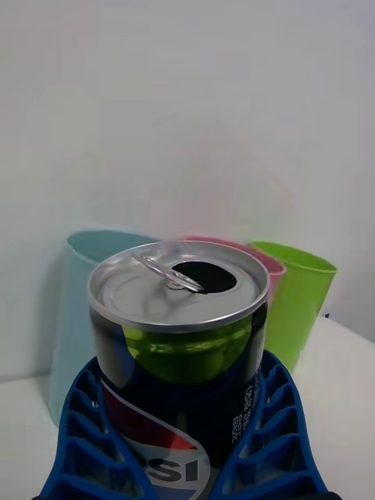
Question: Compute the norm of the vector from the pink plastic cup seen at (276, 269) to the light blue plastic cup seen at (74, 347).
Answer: Roughly 31.0cm.

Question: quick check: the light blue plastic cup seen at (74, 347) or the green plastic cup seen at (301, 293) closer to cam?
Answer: The light blue plastic cup.

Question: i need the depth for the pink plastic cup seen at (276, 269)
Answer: Roughly 48.0cm.

